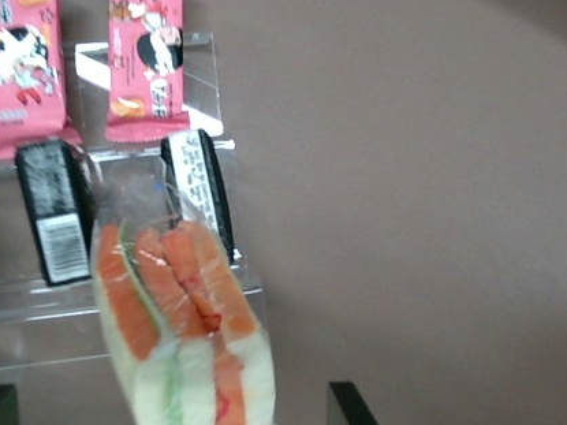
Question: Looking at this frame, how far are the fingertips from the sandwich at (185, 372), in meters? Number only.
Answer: 0.008

